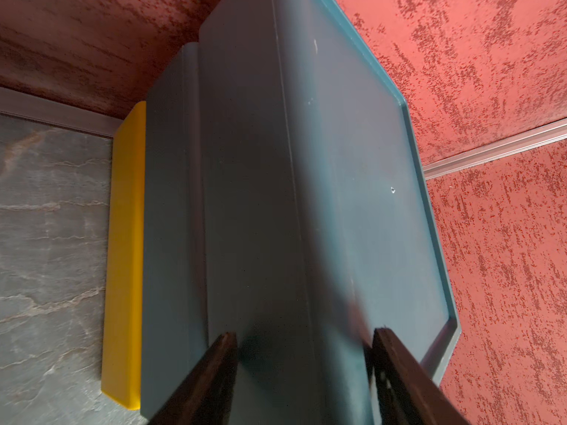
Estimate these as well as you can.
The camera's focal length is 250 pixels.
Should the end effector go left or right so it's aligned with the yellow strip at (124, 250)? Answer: left
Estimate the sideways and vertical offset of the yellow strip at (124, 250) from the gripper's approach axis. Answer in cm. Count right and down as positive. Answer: -13.3, 2.6
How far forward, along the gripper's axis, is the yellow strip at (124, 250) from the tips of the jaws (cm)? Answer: 8.6
